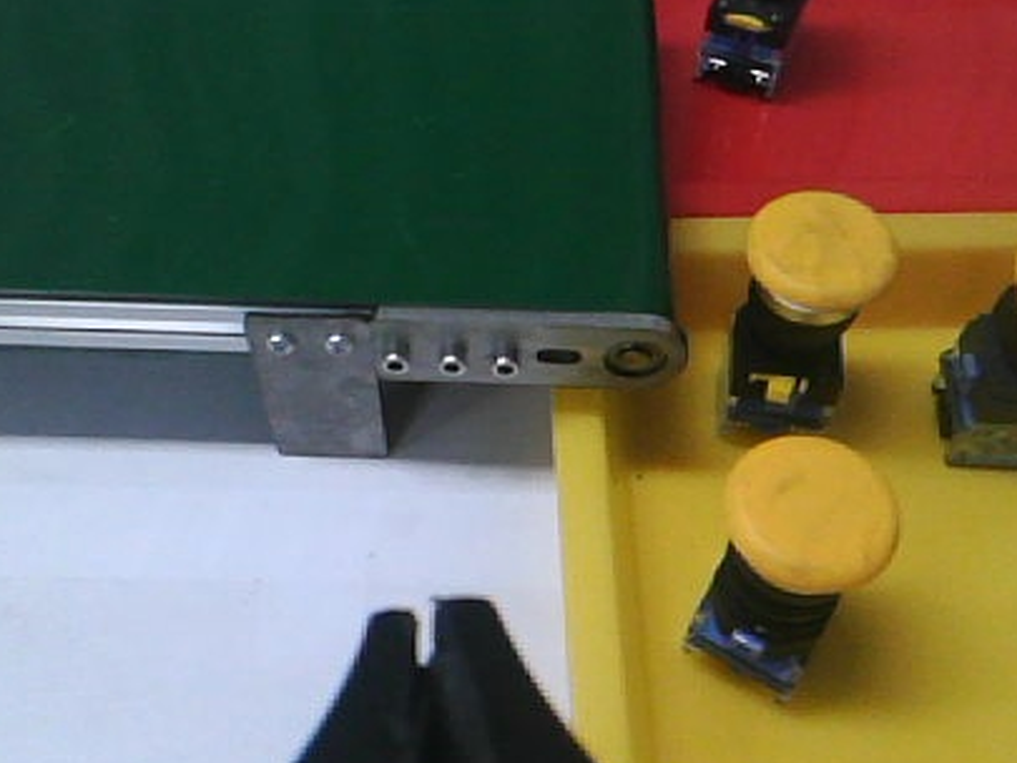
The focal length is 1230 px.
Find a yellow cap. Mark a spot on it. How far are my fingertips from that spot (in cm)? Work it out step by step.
Where the fingertips would meet: at (453, 704), depth: about 11.7 cm
Yellow cap: at (812, 518), depth: about 27.1 cm
Ahead = object depth - fingertip depth = 27.1 - 11.7 = 15.4 cm
Right of the fingertips: about 8.2 cm
Down from the fingertips: about 0.2 cm
Distance = sqrt(ahead^2 + right^2 + down^2) = sqrt(15.4^2 + 8.2^2 + 0.2^2) = 17.4 cm
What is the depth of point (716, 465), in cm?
36.5
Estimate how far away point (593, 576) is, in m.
0.315
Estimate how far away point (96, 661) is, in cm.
33.9
